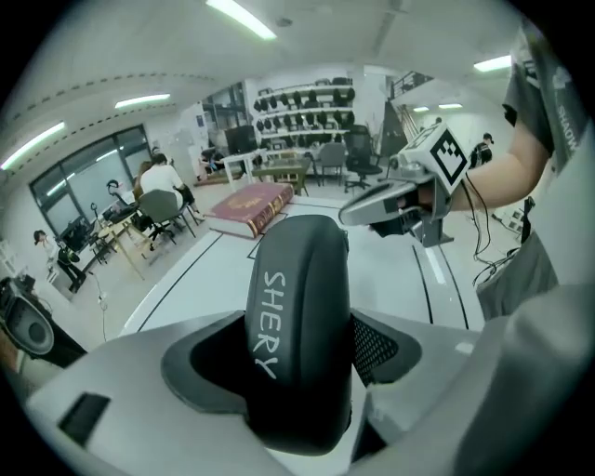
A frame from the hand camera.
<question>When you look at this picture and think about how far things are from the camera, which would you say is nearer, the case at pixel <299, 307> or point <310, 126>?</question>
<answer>The case at pixel <299, 307></answer>
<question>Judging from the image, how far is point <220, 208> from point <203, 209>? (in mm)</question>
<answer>2697 millimetres</answer>
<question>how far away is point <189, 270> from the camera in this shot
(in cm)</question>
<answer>23.9 centimetres</answer>
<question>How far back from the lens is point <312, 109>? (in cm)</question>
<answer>204.6 centimetres</answer>
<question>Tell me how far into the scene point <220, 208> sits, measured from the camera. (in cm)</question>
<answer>32.3 centimetres</answer>
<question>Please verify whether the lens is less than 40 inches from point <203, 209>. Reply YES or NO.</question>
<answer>NO</answer>
